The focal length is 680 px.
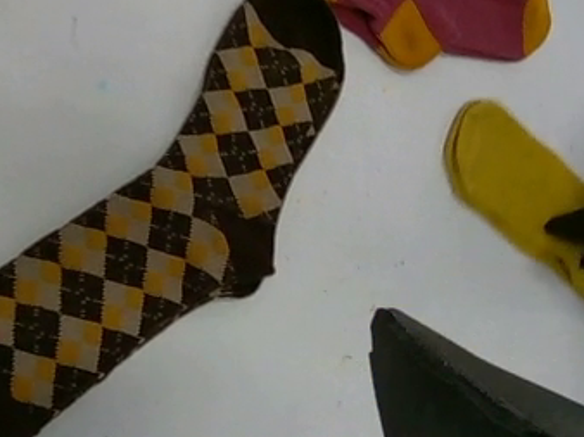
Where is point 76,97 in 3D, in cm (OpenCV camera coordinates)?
(-11.4, -6.4, 35.0)

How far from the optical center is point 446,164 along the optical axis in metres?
0.517

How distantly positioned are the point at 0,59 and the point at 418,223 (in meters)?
0.302

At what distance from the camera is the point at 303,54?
16.73 inches

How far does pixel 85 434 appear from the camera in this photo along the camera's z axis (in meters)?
0.343

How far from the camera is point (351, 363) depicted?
454 millimetres

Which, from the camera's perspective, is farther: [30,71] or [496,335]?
[496,335]

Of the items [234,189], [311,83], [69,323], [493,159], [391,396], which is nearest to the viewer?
[391,396]

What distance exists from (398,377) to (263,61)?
0.309m

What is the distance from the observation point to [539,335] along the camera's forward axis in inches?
22.61

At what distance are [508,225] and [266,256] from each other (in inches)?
9.31

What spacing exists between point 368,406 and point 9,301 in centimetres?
25.4

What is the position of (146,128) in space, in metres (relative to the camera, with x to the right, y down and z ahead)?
(-0.082, -0.050, 0.373)

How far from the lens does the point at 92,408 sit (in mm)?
346

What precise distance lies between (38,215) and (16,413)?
10.0 cm

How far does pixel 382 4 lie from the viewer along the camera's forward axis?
0.470m

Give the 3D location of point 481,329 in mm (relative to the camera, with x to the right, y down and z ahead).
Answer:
(142, 84, 532)

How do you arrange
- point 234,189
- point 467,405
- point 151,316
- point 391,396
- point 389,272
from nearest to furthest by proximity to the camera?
1. point 467,405
2. point 391,396
3. point 151,316
4. point 234,189
5. point 389,272

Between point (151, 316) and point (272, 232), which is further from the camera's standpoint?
point (272, 232)

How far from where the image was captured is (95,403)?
1.141 ft

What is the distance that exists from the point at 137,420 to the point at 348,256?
0.176m

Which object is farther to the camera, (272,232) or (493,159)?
(493,159)

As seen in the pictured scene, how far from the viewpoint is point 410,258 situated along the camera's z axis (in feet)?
1.610
